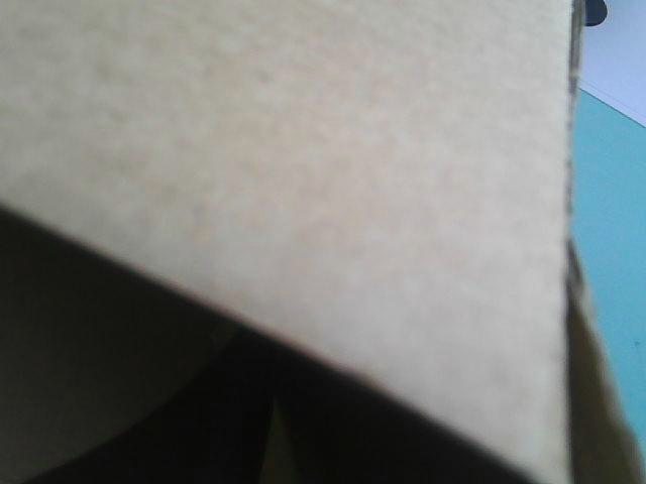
**Question:** what is distance of pixel (233, 393) to the camera
**Answer:** 3.3 inches

**Question:** From this vantage point, how far off is pixel (610, 189)?
**Answer:** 14.3 inches

**Question:** Estimate the distance from the camera to pixel (158, 414).
**Answer:** 3.0 inches

**Question:** Depth reading at pixel (602, 136)?
**Answer:** 15.7 inches

**Question:** Depth order question: does pixel (597, 304) come after pixel (83, 405) going away from the camera?
**Answer:** yes

**Question:** i need the depth for pixel (214, 458)
**Answer:** 2.5 inches

**Question:** Roughly how far is pixel (602, 136) from pixel (597, 304) in the actual scene?
**Answer:** 6.5 inches

